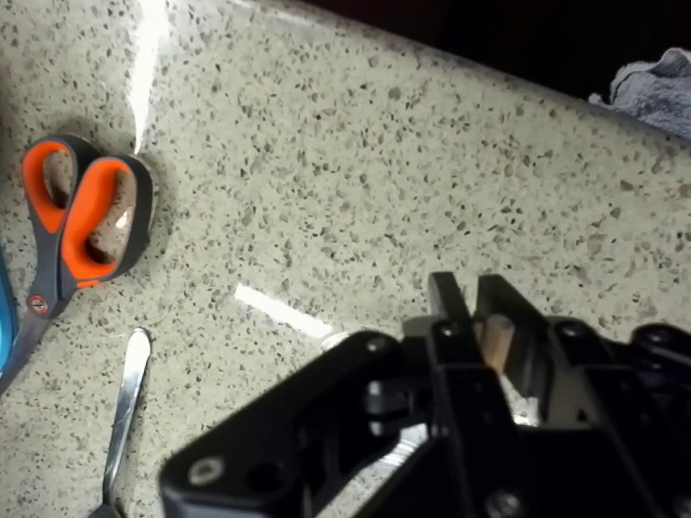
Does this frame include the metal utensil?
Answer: Yes.
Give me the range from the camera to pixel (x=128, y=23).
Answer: 25.3 cm.
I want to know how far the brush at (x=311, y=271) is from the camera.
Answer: Not in this picture.
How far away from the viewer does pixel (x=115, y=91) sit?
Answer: 26.4 cm.
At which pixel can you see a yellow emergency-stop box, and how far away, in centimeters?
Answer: Yellow emergency-stop box not found.
